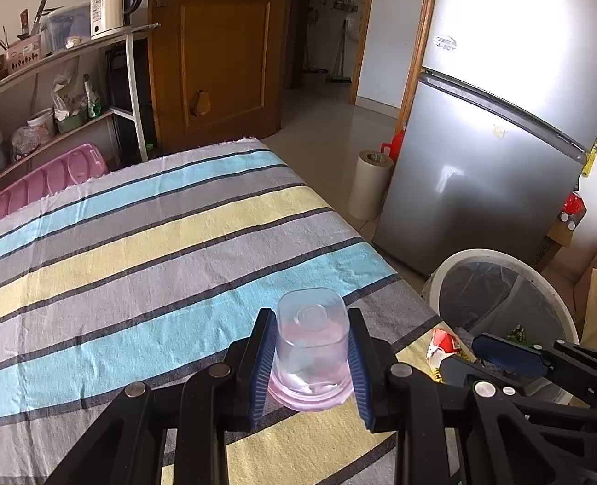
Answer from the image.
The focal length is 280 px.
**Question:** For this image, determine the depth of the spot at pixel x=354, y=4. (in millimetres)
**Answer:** 2588

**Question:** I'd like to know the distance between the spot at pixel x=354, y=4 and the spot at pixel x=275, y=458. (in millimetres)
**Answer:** 4044

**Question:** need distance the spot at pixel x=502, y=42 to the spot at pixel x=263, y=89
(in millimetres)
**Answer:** 1251

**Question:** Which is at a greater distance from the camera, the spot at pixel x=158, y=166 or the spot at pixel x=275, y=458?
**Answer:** spot at pixel x=158, y=166

